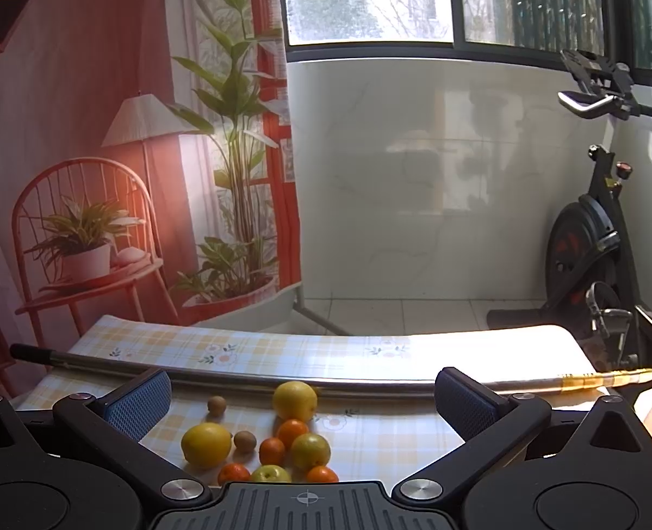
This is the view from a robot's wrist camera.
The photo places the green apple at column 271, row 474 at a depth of 15.5 inches.
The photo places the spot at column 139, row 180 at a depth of 39.9 inches.
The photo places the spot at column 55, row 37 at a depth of 28.6 inches.
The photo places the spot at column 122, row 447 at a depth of 2.6 inches.
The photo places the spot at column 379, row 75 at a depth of 53.1 inches.
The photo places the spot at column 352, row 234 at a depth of 63.6 inches.
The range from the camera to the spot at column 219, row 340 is 27.5 inches.
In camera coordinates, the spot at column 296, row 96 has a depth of 55.3 inches.
